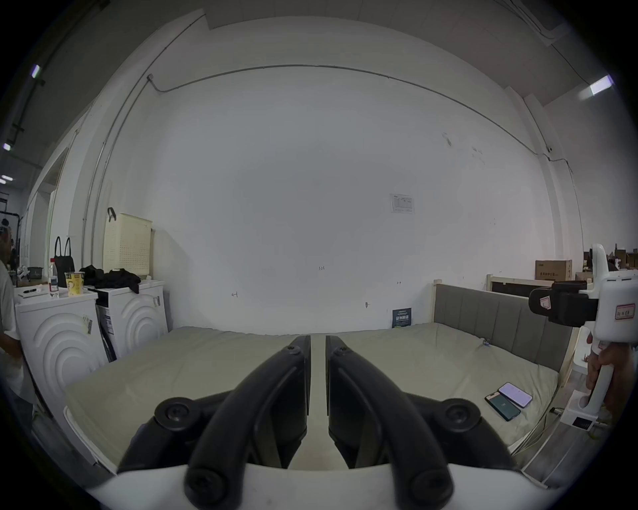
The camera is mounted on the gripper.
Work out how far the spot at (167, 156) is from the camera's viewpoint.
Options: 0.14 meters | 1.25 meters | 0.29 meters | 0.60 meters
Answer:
1.25 meters
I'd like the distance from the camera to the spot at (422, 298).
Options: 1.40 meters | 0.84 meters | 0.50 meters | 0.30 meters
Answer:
1.40 meters
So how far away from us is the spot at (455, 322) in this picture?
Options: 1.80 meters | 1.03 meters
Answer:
1.03 meters
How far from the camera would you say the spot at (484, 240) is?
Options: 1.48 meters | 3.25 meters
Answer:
1.48 meters
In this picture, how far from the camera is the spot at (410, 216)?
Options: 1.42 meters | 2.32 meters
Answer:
1.42 meters
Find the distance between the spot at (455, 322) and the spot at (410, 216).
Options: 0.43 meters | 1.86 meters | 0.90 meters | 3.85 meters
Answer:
0.90 meters
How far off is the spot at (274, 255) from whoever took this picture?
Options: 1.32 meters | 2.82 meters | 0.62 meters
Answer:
1.32 meters
